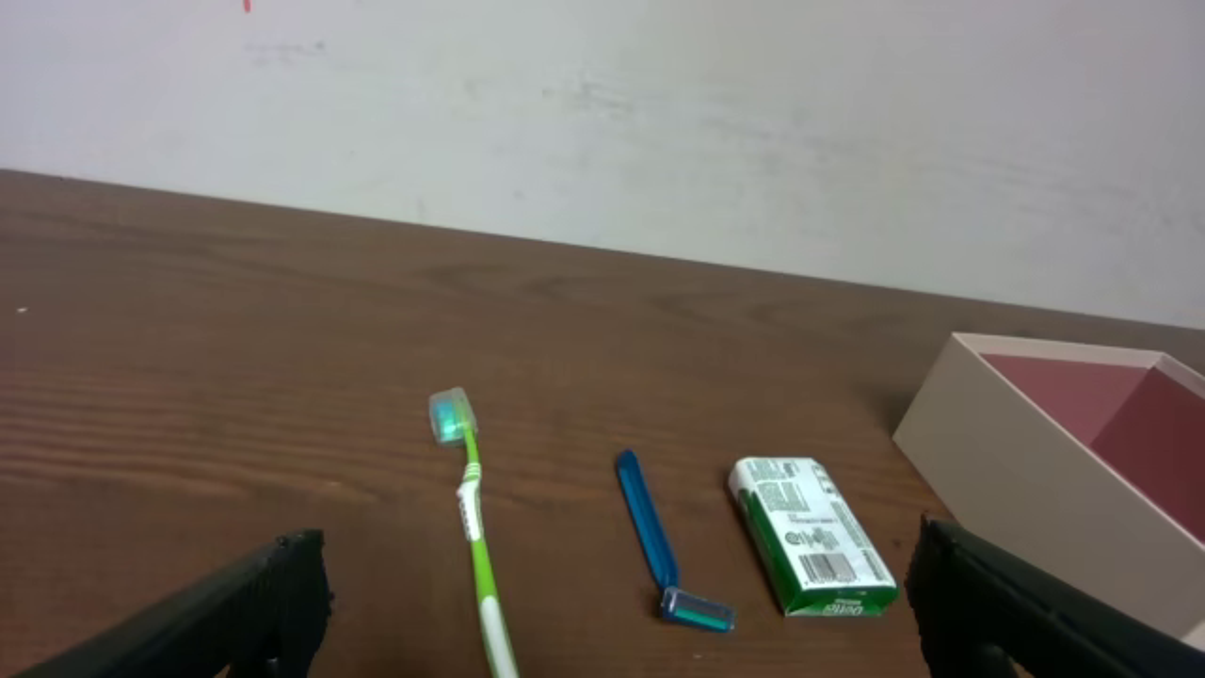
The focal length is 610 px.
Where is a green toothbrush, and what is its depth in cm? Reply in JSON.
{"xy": [454, 422], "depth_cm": 34.5}
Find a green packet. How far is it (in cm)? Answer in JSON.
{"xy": [825, 567], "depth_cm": 28.9}
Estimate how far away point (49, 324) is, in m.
0.362
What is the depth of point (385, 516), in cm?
29.6
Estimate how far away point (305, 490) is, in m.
0.299
